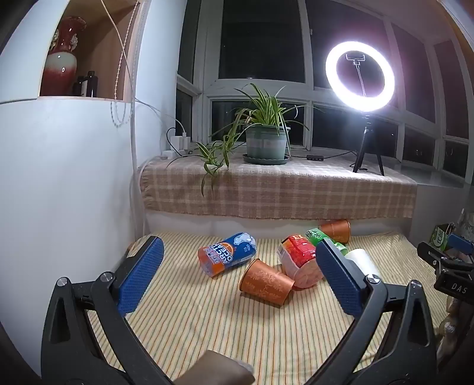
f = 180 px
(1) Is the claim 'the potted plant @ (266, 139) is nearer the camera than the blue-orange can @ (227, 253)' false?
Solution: Yes.
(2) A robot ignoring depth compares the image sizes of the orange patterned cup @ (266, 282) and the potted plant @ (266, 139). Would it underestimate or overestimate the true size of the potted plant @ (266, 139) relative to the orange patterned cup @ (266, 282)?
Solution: Underestimate.
